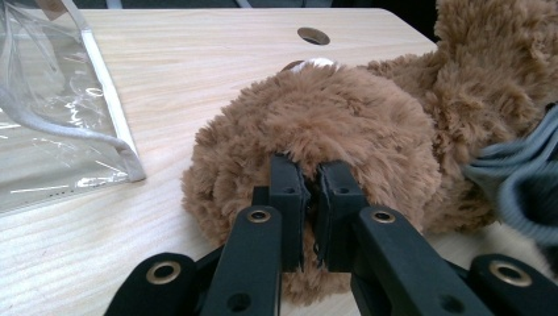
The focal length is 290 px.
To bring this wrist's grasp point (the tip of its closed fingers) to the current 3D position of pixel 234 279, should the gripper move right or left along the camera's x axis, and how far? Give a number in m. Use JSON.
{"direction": "left", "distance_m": 0.019}

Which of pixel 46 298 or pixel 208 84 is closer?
pixel 46 298

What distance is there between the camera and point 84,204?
0.184 m

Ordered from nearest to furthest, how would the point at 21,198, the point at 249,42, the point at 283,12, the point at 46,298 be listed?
the point at 46,298, the point at 21,198, the point at 249,42, the point at 283,12

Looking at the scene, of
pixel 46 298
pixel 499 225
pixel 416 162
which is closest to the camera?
pixel 416 162

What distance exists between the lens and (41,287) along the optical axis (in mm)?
151

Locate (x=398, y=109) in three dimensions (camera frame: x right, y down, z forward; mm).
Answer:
(52, -21, 124)

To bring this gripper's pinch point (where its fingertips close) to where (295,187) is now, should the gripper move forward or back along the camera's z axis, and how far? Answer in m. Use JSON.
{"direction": "back", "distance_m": 0.030}

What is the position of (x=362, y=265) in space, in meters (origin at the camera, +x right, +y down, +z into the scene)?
(0.022, 0.028, 0.073)

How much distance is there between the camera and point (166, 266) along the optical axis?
6.1cm

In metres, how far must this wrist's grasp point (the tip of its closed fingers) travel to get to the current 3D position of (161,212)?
0.124

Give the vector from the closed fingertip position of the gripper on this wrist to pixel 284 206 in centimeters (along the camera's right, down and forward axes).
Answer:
(-0.9, 0.7, -3.2)

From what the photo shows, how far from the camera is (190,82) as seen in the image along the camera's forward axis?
0.287 metres

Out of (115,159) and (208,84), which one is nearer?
(115,159)

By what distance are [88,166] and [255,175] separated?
14.9 cm

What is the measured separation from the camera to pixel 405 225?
0.068 m

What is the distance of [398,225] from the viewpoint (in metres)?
0.068

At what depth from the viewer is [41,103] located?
0.738 feet

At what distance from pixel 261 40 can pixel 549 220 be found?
335 mm

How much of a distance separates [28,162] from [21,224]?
0.047 metres

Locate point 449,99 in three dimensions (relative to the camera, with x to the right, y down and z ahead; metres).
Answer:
(0.104, -0.035, 0.171)

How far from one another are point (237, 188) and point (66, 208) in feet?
0.418

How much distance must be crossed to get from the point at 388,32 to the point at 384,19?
0.179 ft

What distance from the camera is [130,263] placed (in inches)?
6.63

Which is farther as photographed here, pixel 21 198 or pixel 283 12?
pixel 283 12

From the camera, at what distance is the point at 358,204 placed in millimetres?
79

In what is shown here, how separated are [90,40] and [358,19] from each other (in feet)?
1.368
